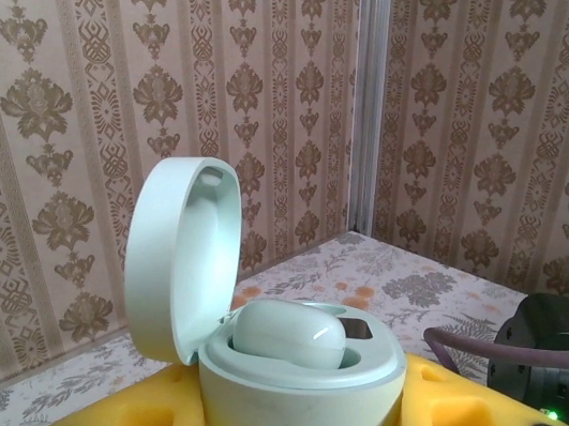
Q1. Measuring distance in pixels from the image's bottom edge, which of the seated earbud at 297,334 or the lid at 174,212 is closer? Return JSON.
A1. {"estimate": "the seated earbud"}

Q2. If the seated earbud at 297,334 were knocked directly away from the lid at 174,212, would it slide toward the left or right edge of the picture? Return JSON.
A2. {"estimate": "right"}

Q3. Of the seated earbud at 297,334 or the lid at 174,212, which one would someone be wrong to call the one on the right in this photo? Return JSON.
A3. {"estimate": "the lid"}

